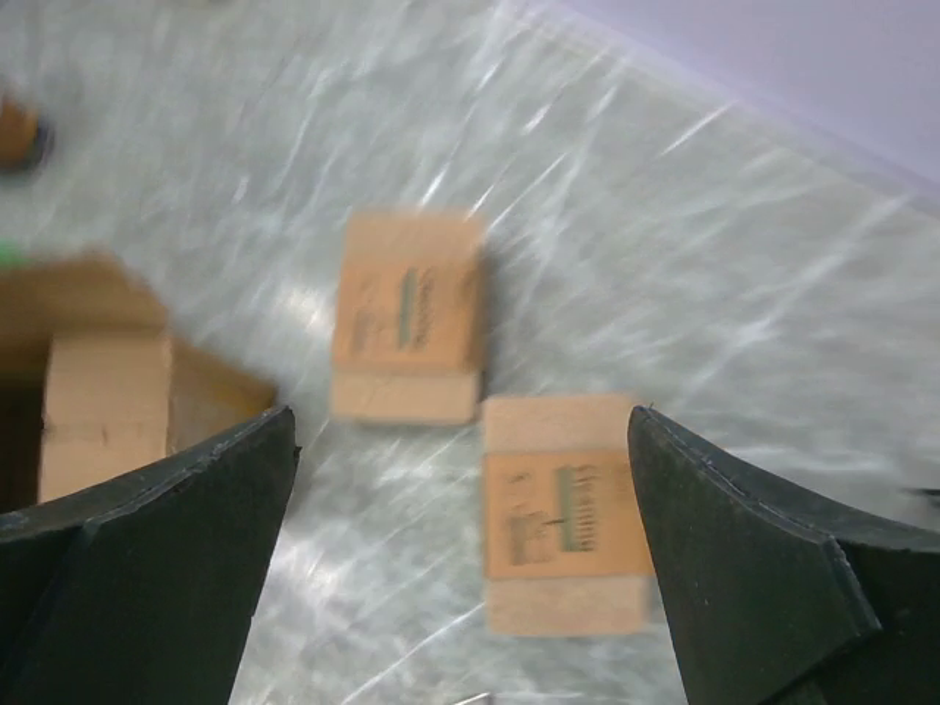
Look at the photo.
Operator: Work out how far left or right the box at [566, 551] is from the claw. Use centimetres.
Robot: right: 5.7 centimetres
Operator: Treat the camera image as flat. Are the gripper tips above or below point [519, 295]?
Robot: below
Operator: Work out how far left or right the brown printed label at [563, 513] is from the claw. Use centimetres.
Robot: right: 5.6 centimetres
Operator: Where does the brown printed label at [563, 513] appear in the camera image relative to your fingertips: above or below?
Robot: below
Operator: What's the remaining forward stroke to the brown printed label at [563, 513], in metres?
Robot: roughly 0.071 metres
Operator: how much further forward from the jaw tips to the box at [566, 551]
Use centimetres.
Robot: roughly 5.1 centimetres
